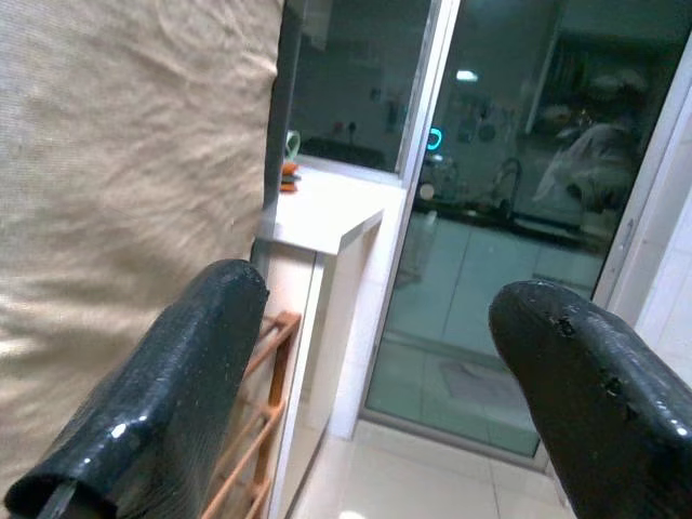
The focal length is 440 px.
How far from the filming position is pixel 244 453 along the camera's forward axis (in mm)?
695

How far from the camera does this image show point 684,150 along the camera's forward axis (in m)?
1.00

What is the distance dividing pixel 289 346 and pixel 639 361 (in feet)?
2.35

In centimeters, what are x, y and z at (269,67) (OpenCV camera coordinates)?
(-7.0, -19.2, 44.5)

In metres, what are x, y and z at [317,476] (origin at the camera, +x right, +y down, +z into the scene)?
(-0.058, 0.564, 1.160)

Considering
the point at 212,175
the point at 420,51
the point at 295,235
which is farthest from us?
the point at 420,51

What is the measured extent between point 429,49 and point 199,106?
0.85 metres

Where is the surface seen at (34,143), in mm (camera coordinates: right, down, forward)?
(-164, -63, 241)

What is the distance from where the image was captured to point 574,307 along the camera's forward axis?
77 millimetres

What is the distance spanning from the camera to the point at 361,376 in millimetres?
1188

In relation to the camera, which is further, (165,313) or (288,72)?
(288,72)

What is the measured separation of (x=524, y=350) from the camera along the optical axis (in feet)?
0.29

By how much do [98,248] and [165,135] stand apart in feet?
0.30

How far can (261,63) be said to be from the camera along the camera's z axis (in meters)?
0.43

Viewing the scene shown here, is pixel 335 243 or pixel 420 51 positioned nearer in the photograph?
pixel 335 243

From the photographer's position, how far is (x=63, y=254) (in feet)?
0.88

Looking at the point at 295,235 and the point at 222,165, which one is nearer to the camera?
the point at 222,165

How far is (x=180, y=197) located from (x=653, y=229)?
1106 mm

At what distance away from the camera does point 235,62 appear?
384 millimetres

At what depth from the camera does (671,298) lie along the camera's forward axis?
101.5cm

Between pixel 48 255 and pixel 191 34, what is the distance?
18.4 cm

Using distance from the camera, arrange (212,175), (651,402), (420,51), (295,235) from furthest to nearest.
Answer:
(420,51) > (295,235) > (212,175) > (651,402)

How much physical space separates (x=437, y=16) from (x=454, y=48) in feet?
0.40
